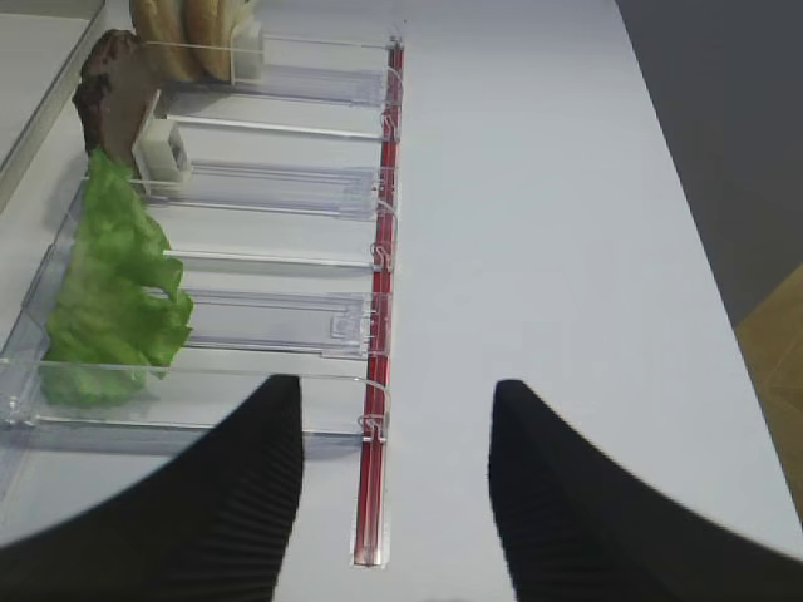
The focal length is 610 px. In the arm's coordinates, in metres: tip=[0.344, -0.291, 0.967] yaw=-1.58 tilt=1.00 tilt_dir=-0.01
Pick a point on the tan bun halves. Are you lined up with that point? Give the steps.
Tan bun halves: pixel (190, 30)
Spot straight below the gripper: (394, 575)
Gap right in the picture ≈ -0.137 m
Gap up in the picture ≈ 0.310 m
Picture right, in the arm's axes = (cos(yaw), sin(yaw)) = (cos(-1.58), sin(-1.58)) = (-0.009, -1.000)
Picture up, in the arm's axes = (-sin(yaw), cos(yaw)) = (1.000, -0.009)
Move = gap right × picture right + gap up × picture up = -0.137 × (-0.009, -1.000) + 0.310 × (1.000, -0.009) = (0.311, 0.134) m
Target = tip + move = (0.344, -0.291) + (0.311, 0.134) = (0.655, -0.157) m
Length of the move = √(0.311² + 0.134²) = 0.339 m
Lined up (within 0.02 m)? 0.339 ≥ 0.02, so no
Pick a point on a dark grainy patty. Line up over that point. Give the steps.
Dark grainy patty: pixel (107, 94)
Spot straight below the gripper: (394, 575)
Gap right in the picture ≈ -0.148 m
Gap up in the picture ≈ 0.205 m
Picture right, in the arm's axes = (cos(yaw), sin(yaw)) = (cos(-1.58), sin(-1.58)) = (-0.009, -1.000)
Picture up, in the arm's axes = (-sin(yaw), cos(yaw)) = (1.000, -0.009)
Move = gap right × picture right + gap up × picture up = -0.148 × (-0.009, -1.000) + 0.205 × (1.000, -0.009) = (0.206, 0.146) m
Target = tip + move = (0.344, -0.291) + (0.206, 0.146) = (0.550, -0.145) m
Length of the move = √(0.206² + 0.146²) = 0.252 m
Lined up already (within 0.02 m)? 0.252 ≥ 0.02, so no
